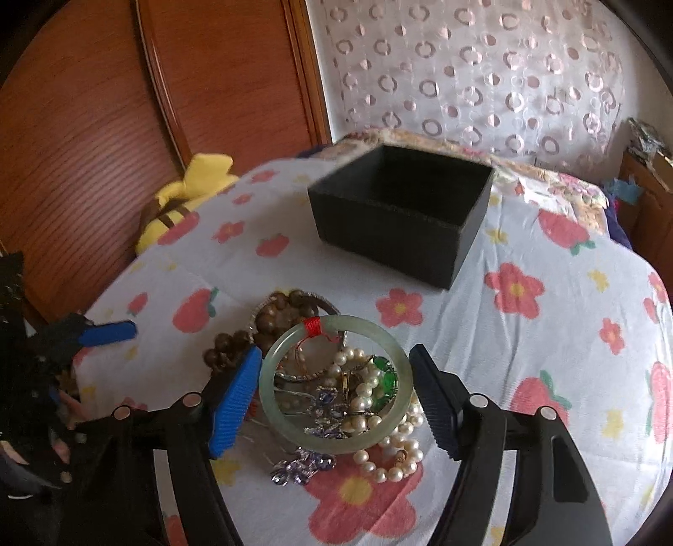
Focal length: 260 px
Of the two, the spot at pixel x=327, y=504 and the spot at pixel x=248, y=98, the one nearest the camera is the spot at pixel x=327, y=504.
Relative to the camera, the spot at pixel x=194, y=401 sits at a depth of 2.7 inches.
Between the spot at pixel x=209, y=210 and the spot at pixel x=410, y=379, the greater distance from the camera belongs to the spot at pixel x=209, y=210.
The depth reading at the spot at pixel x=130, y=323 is 6.6 inches.
